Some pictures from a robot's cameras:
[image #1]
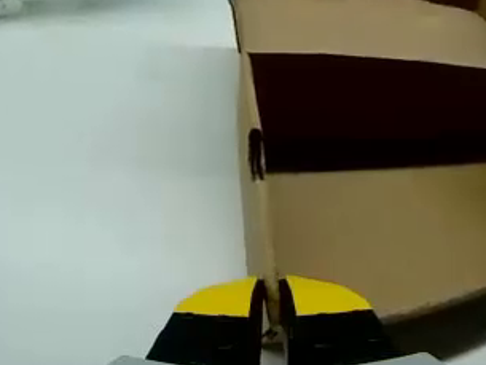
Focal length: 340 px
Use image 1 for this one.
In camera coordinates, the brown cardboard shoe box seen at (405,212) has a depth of 212 mm.
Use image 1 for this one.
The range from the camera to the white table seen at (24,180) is 233 mm.
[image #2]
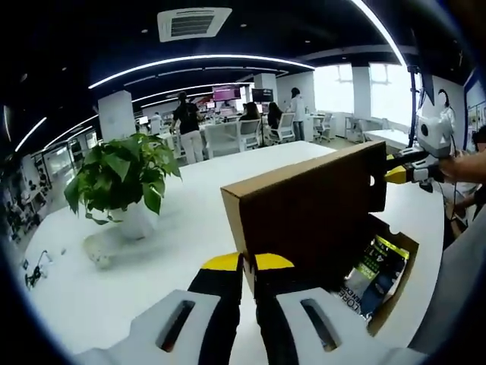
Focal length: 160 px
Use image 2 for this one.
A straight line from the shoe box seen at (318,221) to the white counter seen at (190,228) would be 370 mm long.
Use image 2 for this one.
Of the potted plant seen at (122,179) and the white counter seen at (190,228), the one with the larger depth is the white counter.
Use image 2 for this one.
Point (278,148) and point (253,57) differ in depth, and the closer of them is point (278,148).
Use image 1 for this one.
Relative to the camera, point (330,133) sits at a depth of 232 mm.
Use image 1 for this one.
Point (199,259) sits 213 mm from the camera.
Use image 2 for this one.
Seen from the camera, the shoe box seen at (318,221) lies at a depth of 170 mm.
